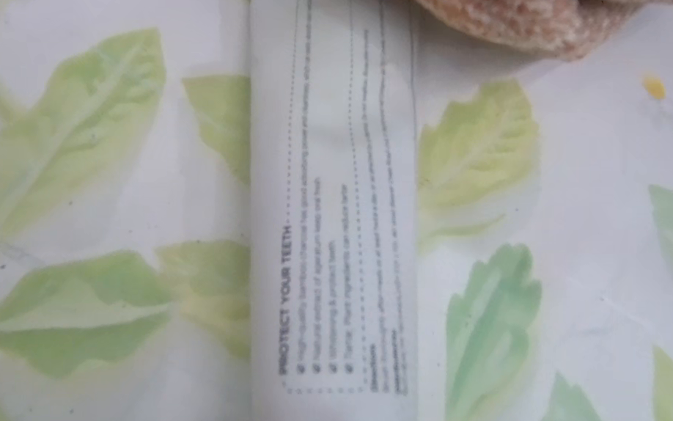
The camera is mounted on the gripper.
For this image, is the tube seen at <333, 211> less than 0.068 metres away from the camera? No.
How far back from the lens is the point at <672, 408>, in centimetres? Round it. About 12 centimetres.
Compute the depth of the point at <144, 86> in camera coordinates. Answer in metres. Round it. About 0.12 metres.
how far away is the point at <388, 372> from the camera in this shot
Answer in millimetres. About 93 millimetres.
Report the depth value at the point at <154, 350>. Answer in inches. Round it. About 4 inches.
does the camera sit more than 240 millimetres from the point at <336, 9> No.
